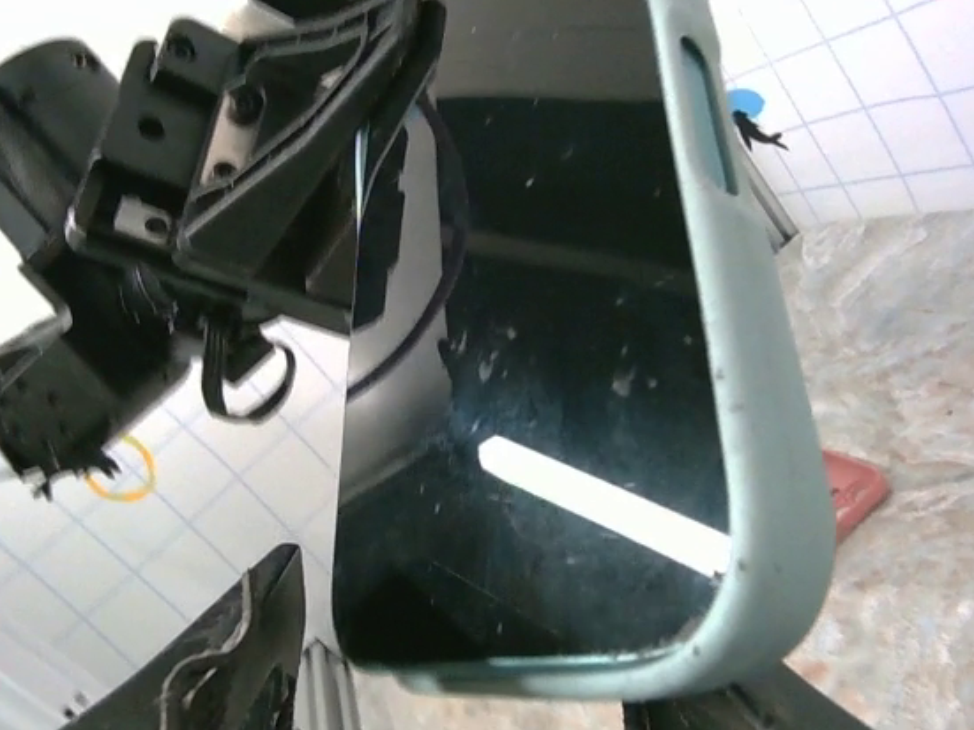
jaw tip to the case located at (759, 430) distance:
53 millimeters
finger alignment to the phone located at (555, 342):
10 millimeters right, 38 millimeters up
